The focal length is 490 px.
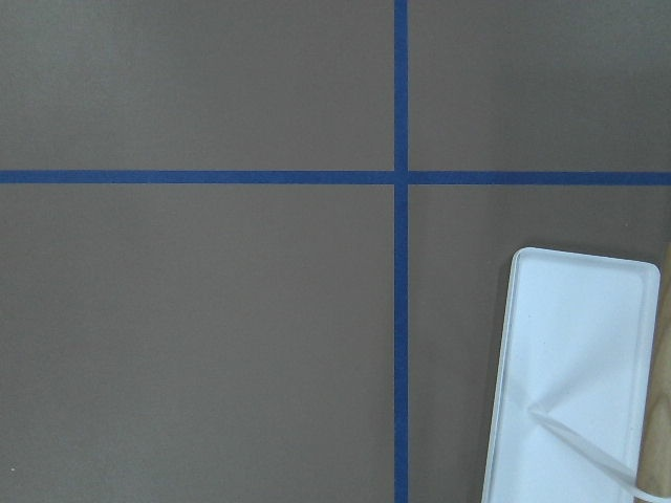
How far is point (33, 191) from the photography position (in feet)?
1.200

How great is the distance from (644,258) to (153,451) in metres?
0.390

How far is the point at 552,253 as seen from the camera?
0.357m

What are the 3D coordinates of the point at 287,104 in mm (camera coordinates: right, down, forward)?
(-36, -112, 365)

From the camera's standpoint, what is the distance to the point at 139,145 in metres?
0.366

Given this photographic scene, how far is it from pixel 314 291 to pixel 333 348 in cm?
4.4

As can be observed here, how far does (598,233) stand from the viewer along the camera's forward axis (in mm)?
361

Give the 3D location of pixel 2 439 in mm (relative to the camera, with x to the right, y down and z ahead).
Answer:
(-249, 138, 361)

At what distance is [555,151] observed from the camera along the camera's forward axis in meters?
0.362

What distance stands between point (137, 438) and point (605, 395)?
344 mm

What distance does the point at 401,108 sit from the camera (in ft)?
1.196

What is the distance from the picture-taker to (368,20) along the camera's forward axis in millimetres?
366

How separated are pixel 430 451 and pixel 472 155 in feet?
0.724

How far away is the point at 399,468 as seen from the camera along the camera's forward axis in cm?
35.8

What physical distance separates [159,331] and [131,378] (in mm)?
41

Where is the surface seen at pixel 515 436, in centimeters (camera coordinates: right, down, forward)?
(12.9, 13.2, 35.2)

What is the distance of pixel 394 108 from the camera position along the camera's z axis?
36.5 centimetres

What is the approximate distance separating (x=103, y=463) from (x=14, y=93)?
28.6 cm
